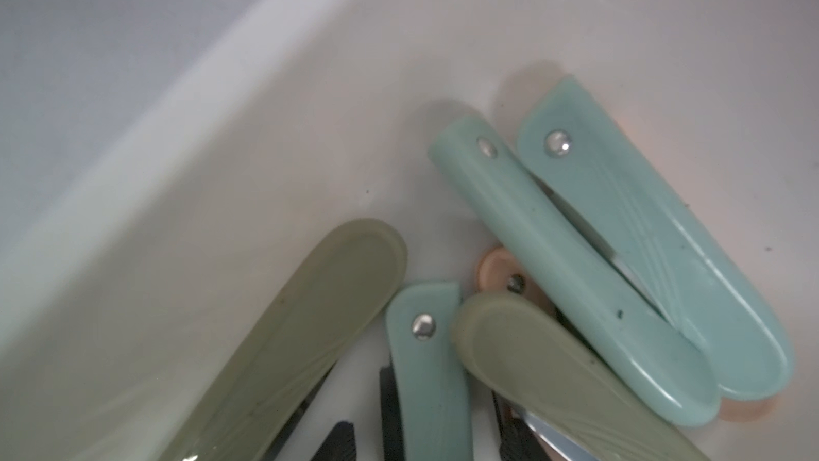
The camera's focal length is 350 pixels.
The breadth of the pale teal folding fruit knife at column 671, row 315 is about 3.8 centimetres.
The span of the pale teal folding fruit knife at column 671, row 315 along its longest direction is 8.7 centimetres.
